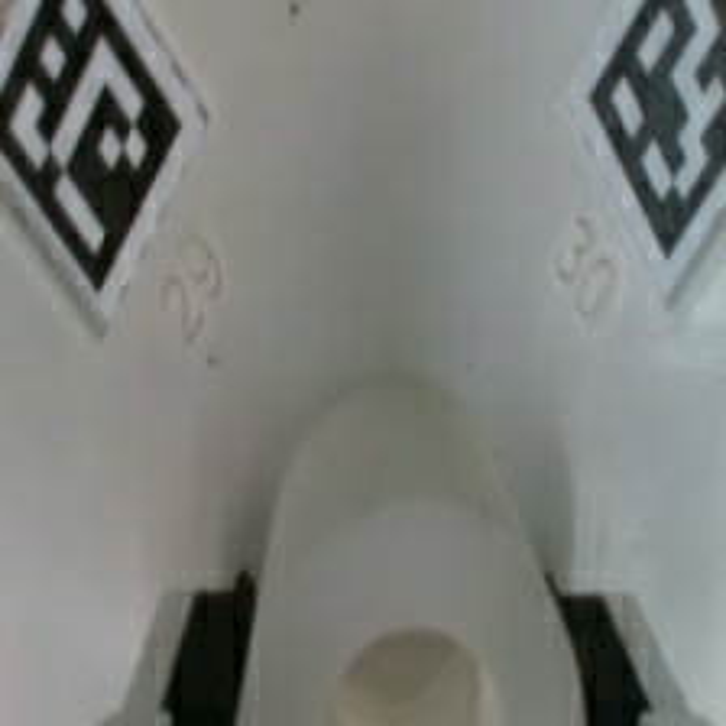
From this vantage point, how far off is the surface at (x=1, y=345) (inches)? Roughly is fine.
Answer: 3 inches.
